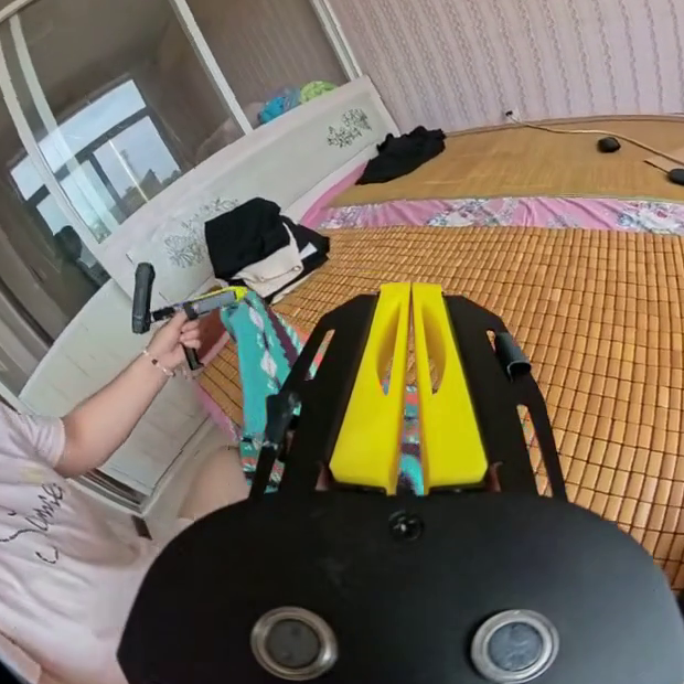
### Which is farther away in this picture, pixel (596,99) or pixel (357,553)?
[A] pixel (596,99)
[B] pixel (357,553)
[A]

### Pixel (598,60) or pixel (536,332): which one is farther away from the camera?
[A] pixel (598,60)
[B] pixel (536,332)
[A]

### Quick check: how far is pixel (173,267) from pixel (598,60)?
[A] 360.8 cm
[B] 240.5 cm
[B]

